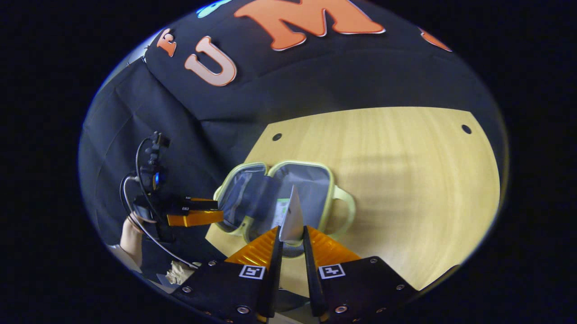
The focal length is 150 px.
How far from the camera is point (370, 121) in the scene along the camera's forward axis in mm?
466

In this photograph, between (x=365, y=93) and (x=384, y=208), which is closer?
(x=384, y=208)

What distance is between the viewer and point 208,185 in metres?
0.86

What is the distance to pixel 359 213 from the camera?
0.32 m

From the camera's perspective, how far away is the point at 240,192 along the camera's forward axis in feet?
1.69

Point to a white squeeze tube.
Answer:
(291, 220)

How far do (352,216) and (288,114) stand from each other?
54.5 centimetres

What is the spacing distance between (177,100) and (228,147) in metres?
0.47

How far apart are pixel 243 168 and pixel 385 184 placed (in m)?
0.51

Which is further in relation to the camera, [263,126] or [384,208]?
[263,126]

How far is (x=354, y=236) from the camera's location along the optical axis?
0.28m

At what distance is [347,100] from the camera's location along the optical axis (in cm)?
46.6

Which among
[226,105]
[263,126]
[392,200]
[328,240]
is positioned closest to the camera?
[328,240]

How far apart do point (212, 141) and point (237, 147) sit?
166 mm

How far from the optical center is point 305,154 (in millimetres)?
541

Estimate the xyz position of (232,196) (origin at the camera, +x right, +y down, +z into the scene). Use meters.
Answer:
(-0.219, 0.132, 0.519)

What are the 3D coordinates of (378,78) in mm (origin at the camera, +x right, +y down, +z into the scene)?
(292, -327, 313)

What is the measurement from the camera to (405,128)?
369 mm

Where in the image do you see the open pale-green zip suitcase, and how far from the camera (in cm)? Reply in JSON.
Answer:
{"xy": [275, 198], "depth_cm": 45.1}
